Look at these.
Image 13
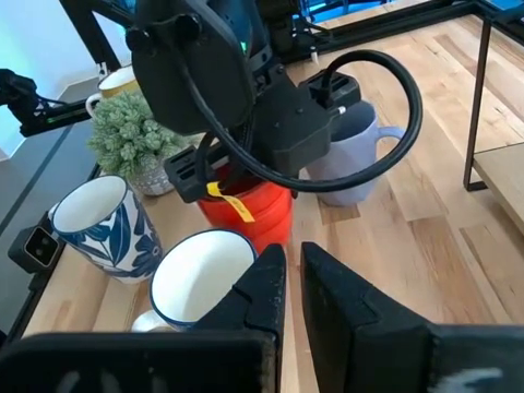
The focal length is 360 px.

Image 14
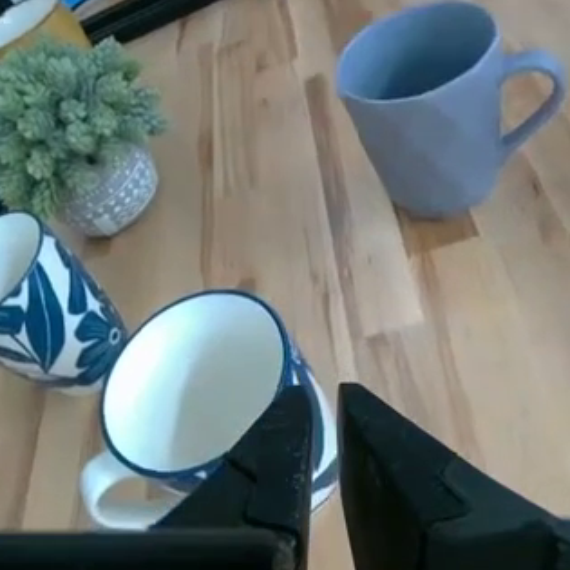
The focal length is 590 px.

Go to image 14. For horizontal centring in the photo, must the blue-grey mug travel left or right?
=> left
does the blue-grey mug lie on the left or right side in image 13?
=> left
